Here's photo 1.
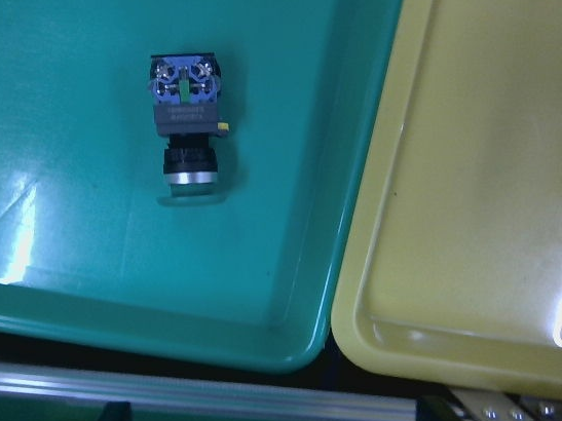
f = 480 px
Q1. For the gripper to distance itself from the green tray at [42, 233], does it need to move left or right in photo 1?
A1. Right

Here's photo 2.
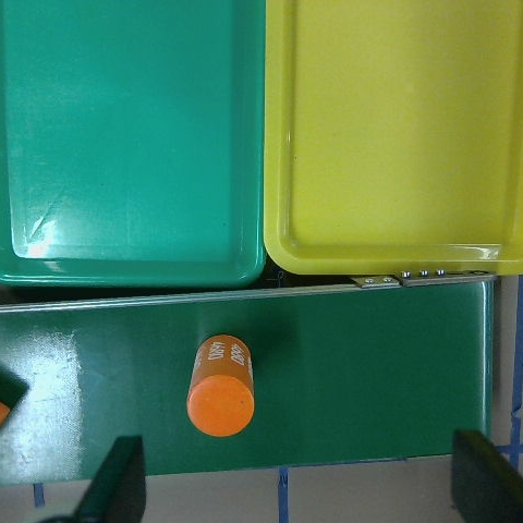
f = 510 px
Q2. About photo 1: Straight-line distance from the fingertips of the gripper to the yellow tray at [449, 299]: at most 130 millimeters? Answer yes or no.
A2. No

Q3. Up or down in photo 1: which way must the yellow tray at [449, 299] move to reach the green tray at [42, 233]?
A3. Up

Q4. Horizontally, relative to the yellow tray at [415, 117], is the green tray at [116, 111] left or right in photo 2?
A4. Left

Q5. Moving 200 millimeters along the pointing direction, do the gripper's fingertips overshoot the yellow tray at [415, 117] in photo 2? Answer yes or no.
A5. No

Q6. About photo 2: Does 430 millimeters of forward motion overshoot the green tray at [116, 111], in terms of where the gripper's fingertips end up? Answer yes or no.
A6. Yes

